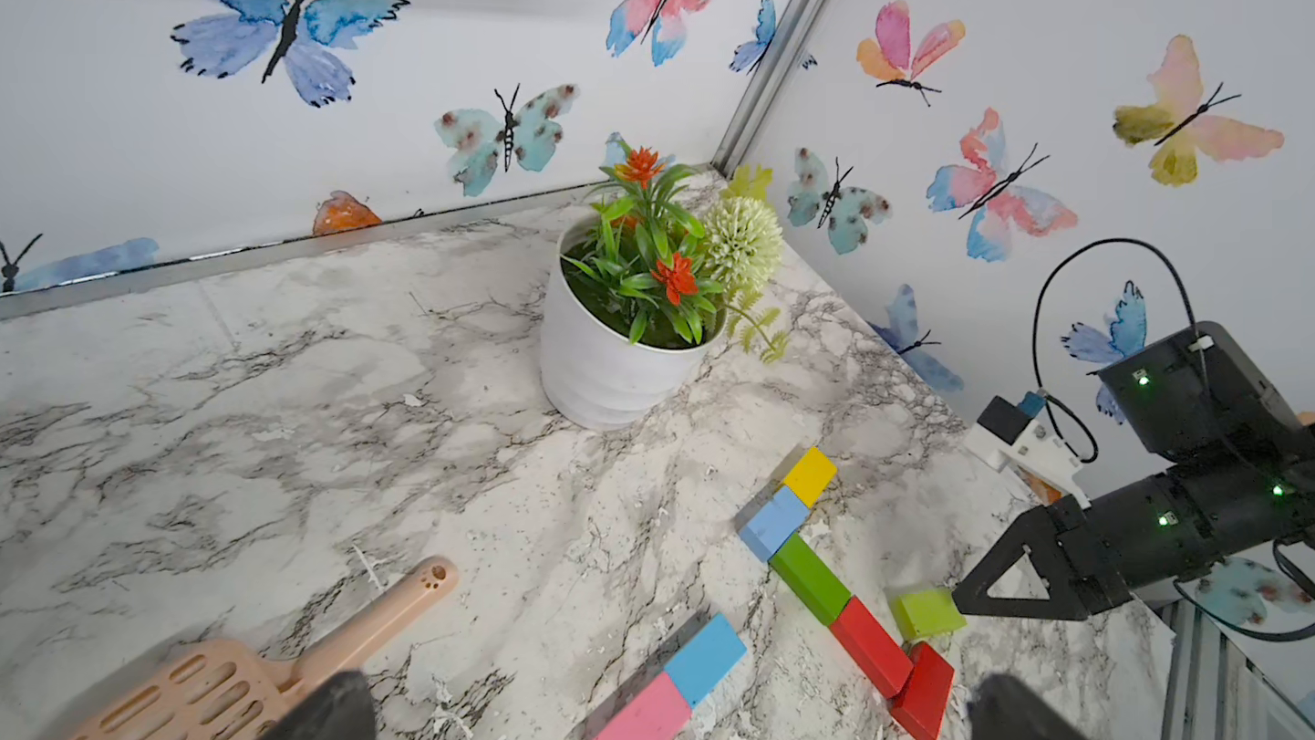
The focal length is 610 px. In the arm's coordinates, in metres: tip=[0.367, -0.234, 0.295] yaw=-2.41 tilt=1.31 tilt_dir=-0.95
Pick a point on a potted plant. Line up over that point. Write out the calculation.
Potted plant: at (656, 272)
Going straight down, the gripper lands: below the picture
Offset right in the picture ≈ 0.041 m
Offset up in the picture ≈ 0.272 m
Picture right, in the arm's axes = (cos(yaw), sin(yaw)) = (cos(-2.41), sin(-2.41)) = (-0.744, -0.668)
Picture up, in the arm's axes = (-sin(yaw), cos(yaw)) = (0.668, -0.744)
Move = offset right · picture right + offset up · picture up = 0.041 · (-0.744, -0.668) + 0.272 · (0.668, -0.744) = (0.151, -0.230) m
New position = tip + move = (0.367, -0.234) + (0.151, -0.230) = (0.518, -0.464) m
Distance to move = √(0.151² + (-0.230)²) = 0.275 m
Lined up already (within 0.02 m)? 0.275 ≥ 0.02, so no
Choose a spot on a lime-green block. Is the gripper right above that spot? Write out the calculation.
Lime-green block: at (796, 560)
Going straight down, the gripper lands: below the picture
Offset right in the picture ≈ 0.215 m
Offset up in the picture ≈ 0.202 m
Picture right, in the arm's axes = (cos(yaw), sin(yaw)) = (cos(-2.41), sin(-2.41)) = (-0.744, -0.668)
Picture up, in the arm's axes = (-sin(yaw), cos(yaw)) = (0.668, -0.744)
Move = offset right · picture right + offset up · picture up = 0.215 · (-0.744, -0.668) + 0.202 · (0.668, -0.744) = (-0.025, -0.294) m
New position = tip + move = (0.367, -0.234) + (-0.025, -0.294) = (0.342, -0.528) m
Distance to move = √((-0.025)² + (-0.294)²) = 0.295 m
Lined up (within 0.02 m)? 0.295 ≥ 0.02, so no
